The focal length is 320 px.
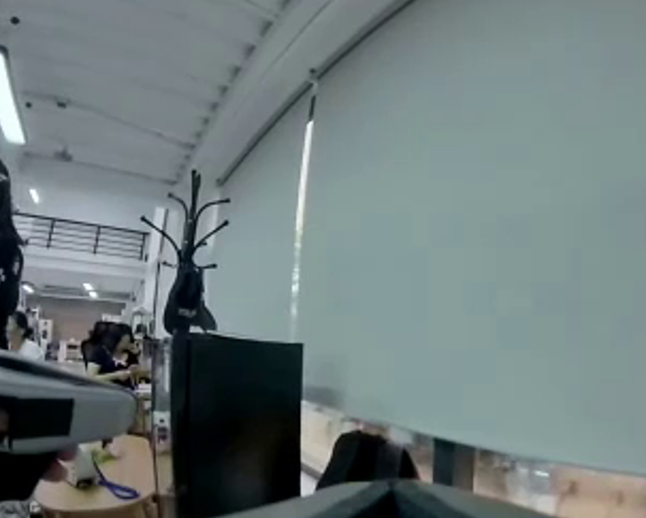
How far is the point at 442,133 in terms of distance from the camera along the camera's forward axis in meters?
0.98

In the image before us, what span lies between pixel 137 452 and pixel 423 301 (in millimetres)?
1539

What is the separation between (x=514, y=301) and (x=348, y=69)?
148.8cm

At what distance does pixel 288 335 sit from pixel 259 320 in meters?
0.37

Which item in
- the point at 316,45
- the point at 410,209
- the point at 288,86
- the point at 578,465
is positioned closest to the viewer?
the point at 578,465

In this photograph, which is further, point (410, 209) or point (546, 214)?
point (410, 209)

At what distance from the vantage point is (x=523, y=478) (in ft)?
2.54

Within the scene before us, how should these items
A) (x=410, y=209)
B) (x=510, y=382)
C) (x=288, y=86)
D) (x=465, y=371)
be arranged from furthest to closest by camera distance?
(x=288, y=86), (x=410, y=209), (x=465, y=371), (x=510, y=382)

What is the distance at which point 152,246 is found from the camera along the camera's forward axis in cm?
600.0

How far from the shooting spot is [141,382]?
229.3cm

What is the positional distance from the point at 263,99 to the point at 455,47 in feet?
4.61

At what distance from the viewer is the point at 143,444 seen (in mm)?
1488

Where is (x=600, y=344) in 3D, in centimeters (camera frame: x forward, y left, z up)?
(47.7, -54.9, -15.6)

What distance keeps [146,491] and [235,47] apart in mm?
2434

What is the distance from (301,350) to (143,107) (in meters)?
2.55

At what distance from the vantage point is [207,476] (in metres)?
0.74

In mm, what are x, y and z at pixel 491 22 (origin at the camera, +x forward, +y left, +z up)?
(910, -520, 842)

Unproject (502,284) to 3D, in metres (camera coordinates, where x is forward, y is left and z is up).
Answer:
(0.699, -0.430, -0.053)

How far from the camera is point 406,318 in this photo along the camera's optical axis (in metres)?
0.93

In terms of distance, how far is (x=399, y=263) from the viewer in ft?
3.30

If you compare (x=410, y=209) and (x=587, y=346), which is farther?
(x=410, y=209)

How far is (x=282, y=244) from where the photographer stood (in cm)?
173.0
